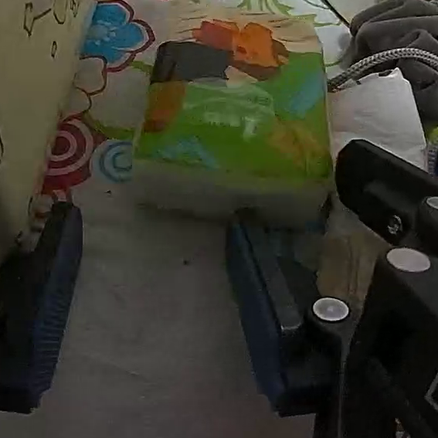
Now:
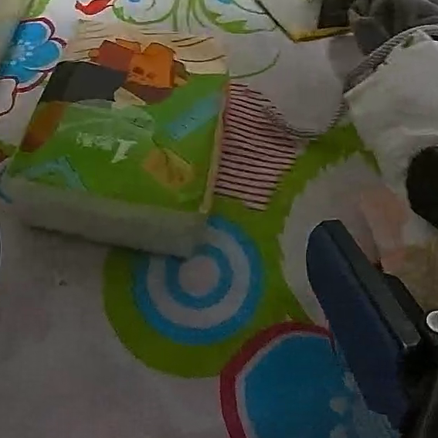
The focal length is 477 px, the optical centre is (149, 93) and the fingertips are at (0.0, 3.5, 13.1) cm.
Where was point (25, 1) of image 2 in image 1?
out of view
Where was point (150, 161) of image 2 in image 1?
[278, 137]
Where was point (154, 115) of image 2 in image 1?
[270, 92]
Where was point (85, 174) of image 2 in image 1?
[217, 152]
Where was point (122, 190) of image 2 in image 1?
[258, 166]
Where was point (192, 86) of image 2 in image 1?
[296, 64]
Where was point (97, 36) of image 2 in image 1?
[195, 17]
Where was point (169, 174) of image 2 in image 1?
[300, 149]
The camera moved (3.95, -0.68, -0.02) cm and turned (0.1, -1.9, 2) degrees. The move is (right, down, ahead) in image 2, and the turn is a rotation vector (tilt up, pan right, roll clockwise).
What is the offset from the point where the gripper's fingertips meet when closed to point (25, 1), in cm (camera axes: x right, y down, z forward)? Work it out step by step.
Match in image 1: out of view, so can't triangulate
Estimated depth ≈ 20.0 cm
Right of the camera ≈ -5.4 cm
Down from the camera ≈ -4.0 cm
Offset = (right, down, depth) - fingertips = (-5.4, -4.0, 20.0) - (0.0, 3.5, 13.1) = (-5.4, -7.5, 6.9) cm
Between the fingers? no
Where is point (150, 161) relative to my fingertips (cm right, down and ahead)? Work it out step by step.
Match in image 1: (278, 137)
Lens distortion: small
With the camera's turn undone = (278, 137) rotated by (-0.1, 1.9, -2) degrees = (297, 133)
Parallax in x = 297 - 150 = 147 px
Pixels from centre = 297 - 149 = 148 px
Depth = (focal length * move right - pixels from centre * move ahead) / parallax = (477 * 3.95 - 148 * (-0.02)) / 147 = (1884.15 - (-2.96)) / 147 = 1887.11 / 147 = 12.8 cm
Right of the camera = (x - centre x) * depth / focal length = (150 - 149) * 12.8 / 477 = 0.0 cm
Down from the camera = (y - centre y) * depth / focal length = (161 - 93) * 12.8 / 477 = 1.8 cm
Offset = (right, down, depth) - fingertips = (0.0, 1.8, 12.8) - (0.0, 3.5, 13.1) = (0.0, -1.7, -0.3) cm
Between the fingers? maybe
